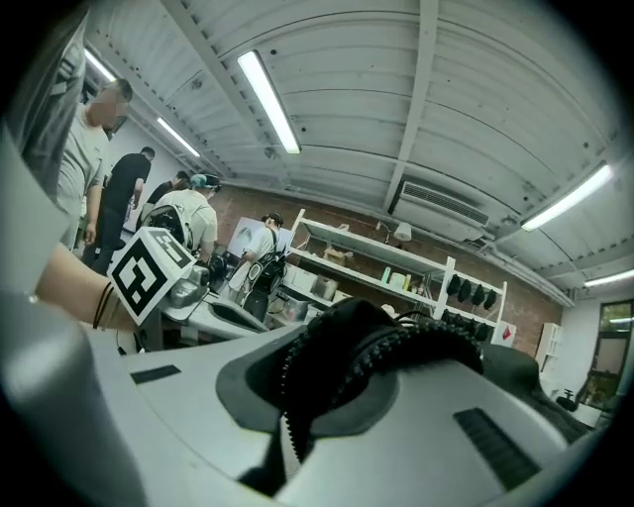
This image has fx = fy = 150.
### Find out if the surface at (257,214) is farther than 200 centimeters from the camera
Yes.

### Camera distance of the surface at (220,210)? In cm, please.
346.1 centimeters.

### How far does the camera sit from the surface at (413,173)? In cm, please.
165.8 centimeters.

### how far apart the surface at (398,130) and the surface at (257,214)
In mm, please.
2930 millimeters.

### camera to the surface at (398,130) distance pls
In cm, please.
121.2 centimeters.

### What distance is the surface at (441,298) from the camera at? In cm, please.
135.3 centimeters.

